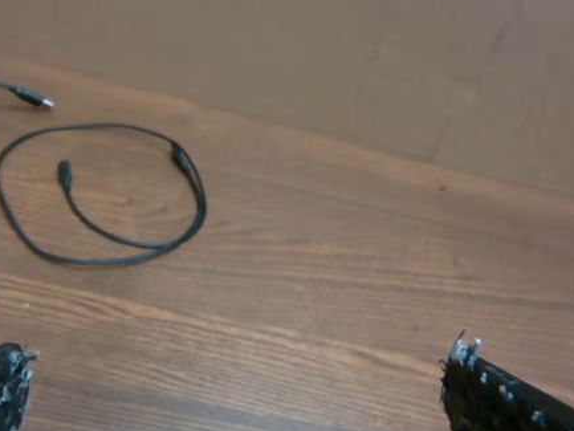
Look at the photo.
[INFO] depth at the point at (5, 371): 3.2 inches
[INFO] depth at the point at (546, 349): 16.7 inches
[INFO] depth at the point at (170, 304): 12.9 inches
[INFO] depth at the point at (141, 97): 22.7 inches
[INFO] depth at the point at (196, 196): 17.3 inches
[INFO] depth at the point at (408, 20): 22.4 inches
